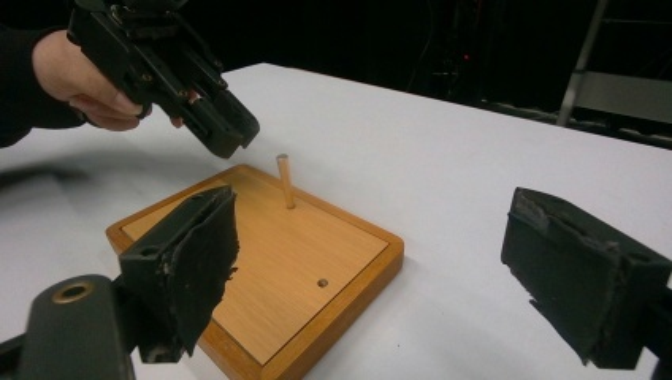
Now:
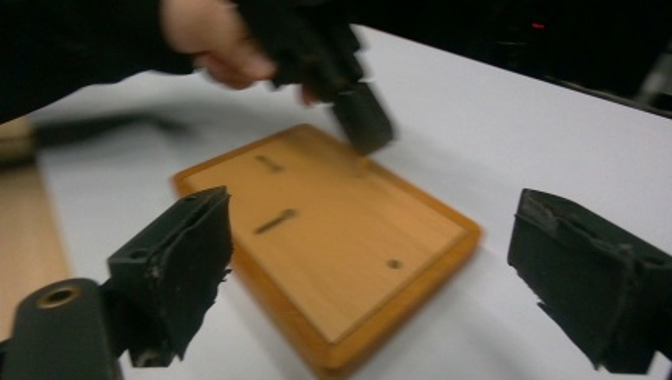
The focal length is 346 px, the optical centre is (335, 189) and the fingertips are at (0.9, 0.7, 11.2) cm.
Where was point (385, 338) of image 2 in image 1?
[318, 353]
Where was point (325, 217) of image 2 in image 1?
[258, 248]
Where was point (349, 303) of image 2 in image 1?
[280, 324]
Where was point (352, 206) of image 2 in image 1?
[284, 235]
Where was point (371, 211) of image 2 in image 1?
[302, 237]
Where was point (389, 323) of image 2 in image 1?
[316, 338]
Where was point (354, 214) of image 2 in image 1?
[285, 242]
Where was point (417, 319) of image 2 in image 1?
[350, 332]
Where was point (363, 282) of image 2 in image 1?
[293, 303]
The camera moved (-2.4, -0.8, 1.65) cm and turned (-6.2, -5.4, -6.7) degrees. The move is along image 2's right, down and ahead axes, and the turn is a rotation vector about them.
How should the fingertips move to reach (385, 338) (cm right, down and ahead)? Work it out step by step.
Same point in image 1: (318, 353)
Lens distortion: small
With the camera's turn undone = (318, 353) rotated by (6.2, 5.4, 6.7) degrees = (335, 308)
Parallax in x = 335 - 385 = -50 px
Pixels from centre = 335 - 335 = 0 px
Depth = (focal length * move right - pixels from centre * move ahead) / parallax = (346 * (-2.4) - 0 * 1.65) / (-50) = (-830.4 - 0) / (-50) = -830.4 / (-50) = 16.6 cm
Right of the camera = (x - centre x) * depth / focal length = (385 - 335) * 16.6 / 346 = 2.4 cm
Down from the camera = (y - centre y) * depth / focal length = (338 - 189) * 16.6 / 346 = 7.1 cm
Offset = (right, down, depth) - fingertips = (2.4, 7.1, 16.6) - (0.9, 0.7, 11.2) = (1.5, 6.4, 5.4) cm
Between the fingers? no
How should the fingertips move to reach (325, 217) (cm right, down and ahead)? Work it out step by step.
Same point in image 1: (258, 248)
Lens distortion: small
With the camera's turn undone = (258, 248) rotated by (6.2, 5.4, 6.7) degrees = (288, 202)
Parallax in x = 288 - 325 = -37 px
Pixels from centre = 288 - 335 = -47 px
Depth = (focal length * move right - pixels from centre * move ahead) / parallax = (346 * (-2.4) - (-47) * 1.65) / (-37) = (-830.4 - (-77.55)) / (-37) = -752.85 / (-37) = 20.3 cm
Right of the camera = (x - centre x) * depth / focal length = (325 - 335) * 20.3 / 346 = -0.6 cm
Down from the camera = (y - centre y) * depth / focal length = (217 - 189) * 20.3 / 346 = 1.6 cm
Offset = (right, down, depth) - fingertips = (-0.6, 1.6, 20.3) - (0.9, 0.7, 11.2) = (-1.5, 0.9, 9.1) cm
Between the fingers? no
